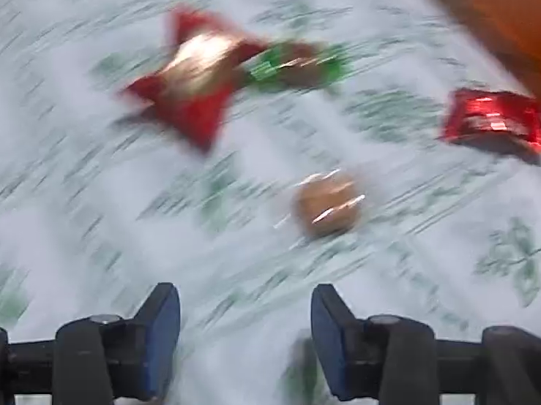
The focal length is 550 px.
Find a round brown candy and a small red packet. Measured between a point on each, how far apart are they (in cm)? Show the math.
Round brown candy: at (329, 205), depth ≈ 20.8 cm
Small red packet: at (494, 121), depth ≈ 23.3 cm
Difference in the image plane ≈ 8.9 cm
Depth difference = 23.3 − 20.8 = 2.5 cm
Distance = √(difference in the image plane² + depth difference²) = √(8.9² + 2.5²) = 9.2 cm
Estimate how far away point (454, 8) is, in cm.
30.9
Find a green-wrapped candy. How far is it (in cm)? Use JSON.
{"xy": [300, 63], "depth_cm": 25.0}
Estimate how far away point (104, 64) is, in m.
0.26
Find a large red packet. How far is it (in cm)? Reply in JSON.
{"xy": [190, 77], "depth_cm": 22.5}
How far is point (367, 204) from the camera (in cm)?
21.7
